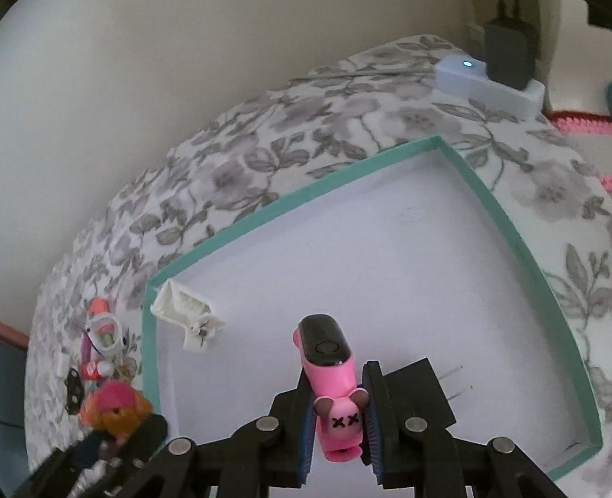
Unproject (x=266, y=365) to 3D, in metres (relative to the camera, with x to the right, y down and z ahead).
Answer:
(-0.029, 0.079, 0.188)

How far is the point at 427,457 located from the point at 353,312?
5.02 inches

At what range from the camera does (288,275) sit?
0.215 meters

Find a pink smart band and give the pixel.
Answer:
[329, 361]

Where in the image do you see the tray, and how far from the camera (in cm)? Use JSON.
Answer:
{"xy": [511, 229], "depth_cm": 13.5}

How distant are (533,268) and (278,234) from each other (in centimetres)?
18.8

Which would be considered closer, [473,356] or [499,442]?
[499,442]

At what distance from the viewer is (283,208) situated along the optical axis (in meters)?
0.224

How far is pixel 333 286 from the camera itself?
0.195 metres

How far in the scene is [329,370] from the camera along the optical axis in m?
0.091

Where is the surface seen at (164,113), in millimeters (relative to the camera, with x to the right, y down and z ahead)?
(-261, -253, 442)

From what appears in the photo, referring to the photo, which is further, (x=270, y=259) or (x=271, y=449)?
(x=270, y=259)

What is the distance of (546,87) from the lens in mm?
184

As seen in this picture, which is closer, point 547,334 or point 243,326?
point 547,334

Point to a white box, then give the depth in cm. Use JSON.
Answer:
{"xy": [487, 81], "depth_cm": 20.4}

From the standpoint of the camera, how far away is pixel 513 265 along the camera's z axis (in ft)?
0.470

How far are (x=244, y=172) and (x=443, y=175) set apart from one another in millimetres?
205

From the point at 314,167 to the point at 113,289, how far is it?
12.62 inches

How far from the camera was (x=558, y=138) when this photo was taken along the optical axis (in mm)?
175

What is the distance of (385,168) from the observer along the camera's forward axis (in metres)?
0.208
